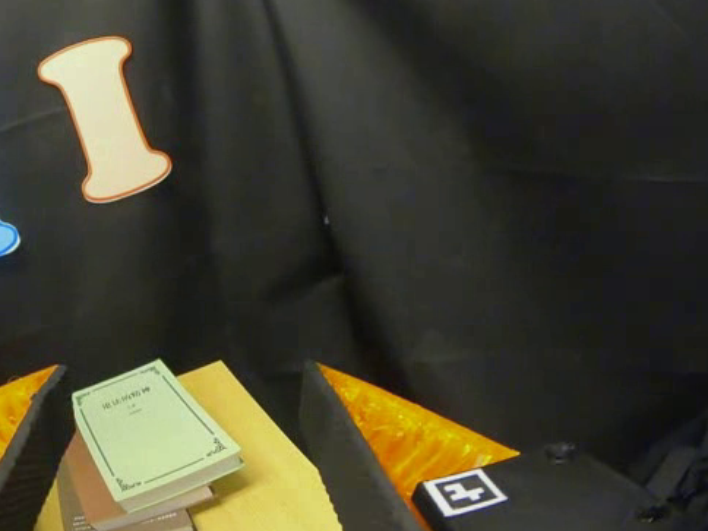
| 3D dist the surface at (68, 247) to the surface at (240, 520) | 0.577 m |
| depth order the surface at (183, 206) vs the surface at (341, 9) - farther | the surface at (183, 206) |
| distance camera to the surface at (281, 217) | 0.861 m |
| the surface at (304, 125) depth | 0.779 m |
